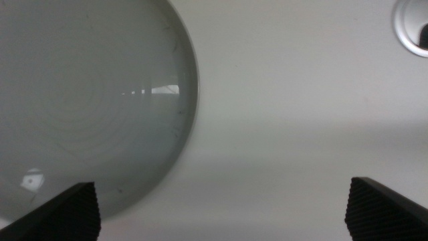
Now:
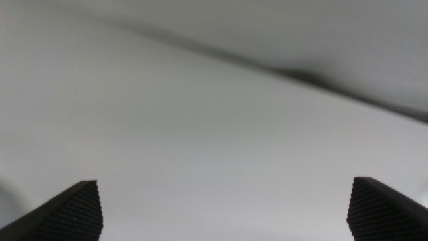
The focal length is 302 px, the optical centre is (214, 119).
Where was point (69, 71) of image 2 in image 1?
out of view
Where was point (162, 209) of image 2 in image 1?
out of view
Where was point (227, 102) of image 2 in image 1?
out of view
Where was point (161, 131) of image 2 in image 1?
out of view
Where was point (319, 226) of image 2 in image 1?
[224, 96]
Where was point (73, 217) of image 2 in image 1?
on the gripper
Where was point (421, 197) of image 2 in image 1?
[399, 19]
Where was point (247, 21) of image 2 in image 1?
out of view
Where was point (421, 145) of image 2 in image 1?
out of view
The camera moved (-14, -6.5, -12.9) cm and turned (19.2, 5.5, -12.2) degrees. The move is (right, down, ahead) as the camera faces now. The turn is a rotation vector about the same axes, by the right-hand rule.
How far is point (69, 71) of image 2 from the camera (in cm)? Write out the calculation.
Same point in image 1: out of view, so can't triangulate
Estimated depth ≈ 37.7 cm
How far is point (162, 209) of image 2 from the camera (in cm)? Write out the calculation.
Same point in image 1: out of view, so can't triangulate
Estimated depth ≈ 32.7 cm
